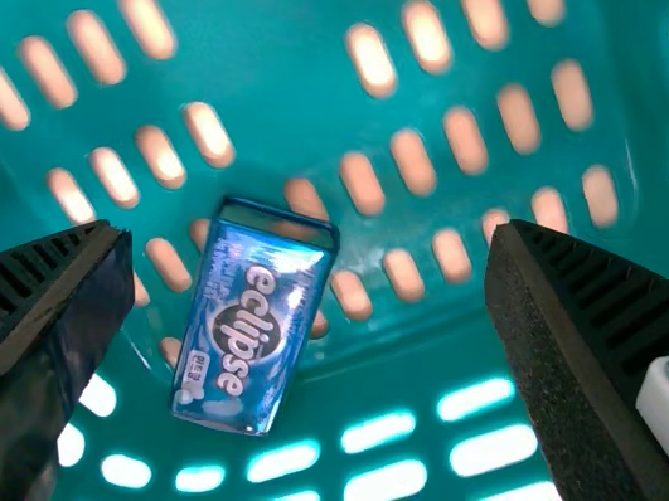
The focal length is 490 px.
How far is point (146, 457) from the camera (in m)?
0.17
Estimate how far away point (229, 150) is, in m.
0.16
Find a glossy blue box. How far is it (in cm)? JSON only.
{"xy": [266, 261], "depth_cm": 15.5}
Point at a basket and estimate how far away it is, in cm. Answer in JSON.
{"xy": [415, 72], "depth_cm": 15.1}
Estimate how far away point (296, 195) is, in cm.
16.5
